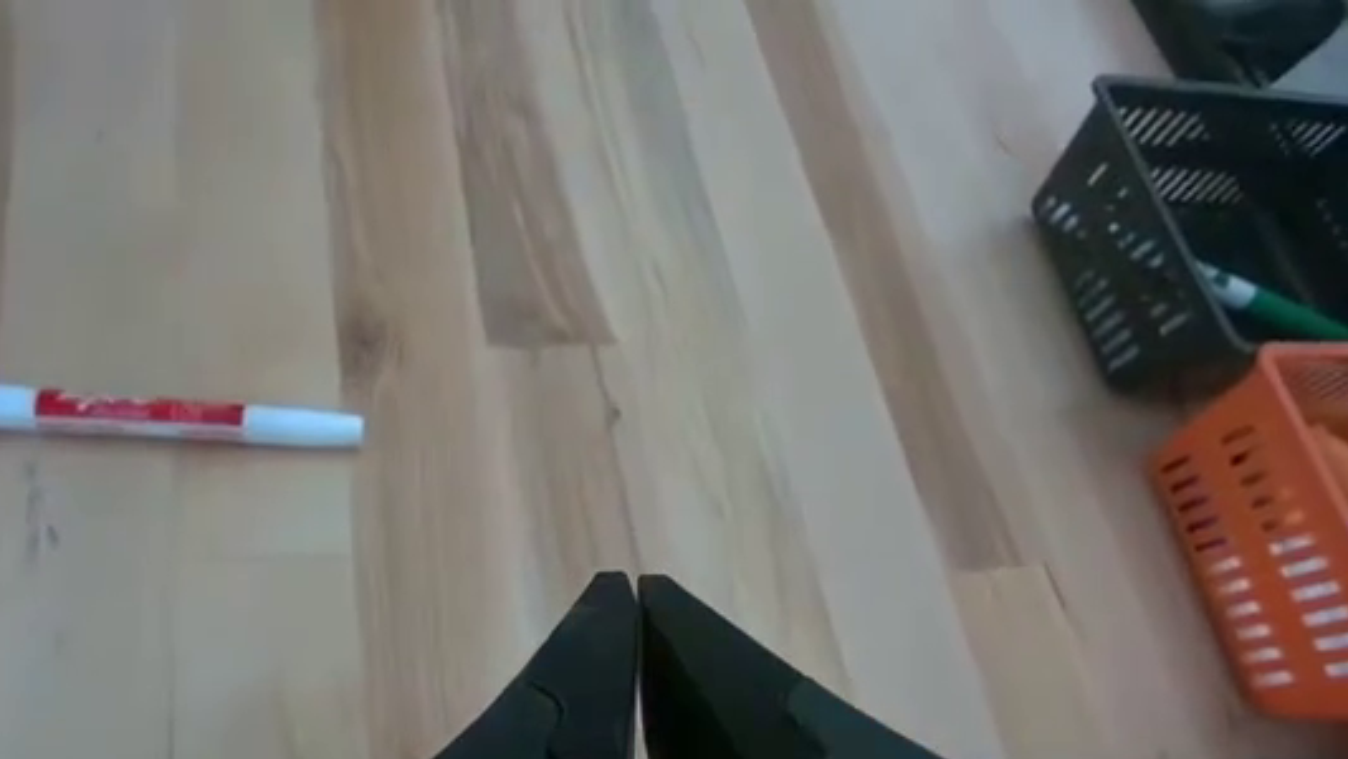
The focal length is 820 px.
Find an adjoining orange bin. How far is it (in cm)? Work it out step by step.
Pixel: (1250, 484)
Edge pixels: (1254, 363), (1254, 704)
Size in pixels = 704 - 363 = 341 px
True size ≈ 10.6 cm
Distance = focal length · true size / size in pixels = 820 · 10.6 / 341 = 25.5 cm
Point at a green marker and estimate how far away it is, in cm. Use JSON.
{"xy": [1240, 289], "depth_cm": 31.9}
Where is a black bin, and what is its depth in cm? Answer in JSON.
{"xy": [1205, 173], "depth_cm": 33.1}
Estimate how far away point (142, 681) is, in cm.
18.9
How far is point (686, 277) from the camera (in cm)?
27.4
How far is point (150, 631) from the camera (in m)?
0.194
